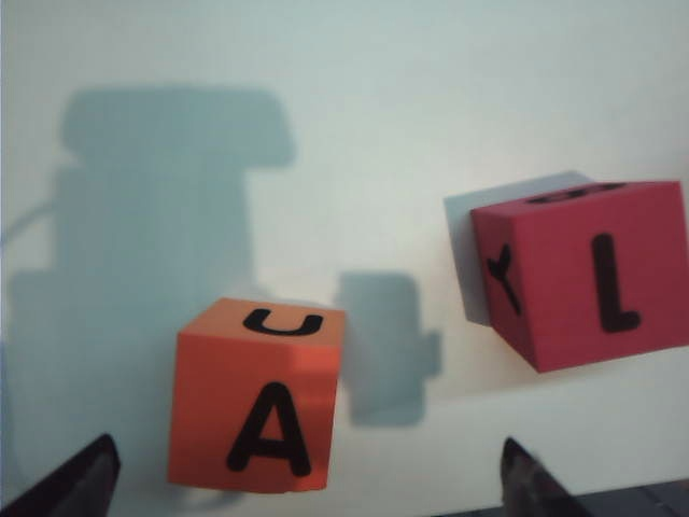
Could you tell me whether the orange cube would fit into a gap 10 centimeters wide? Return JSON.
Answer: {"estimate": true}
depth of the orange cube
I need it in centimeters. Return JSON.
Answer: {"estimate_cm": 15.3}
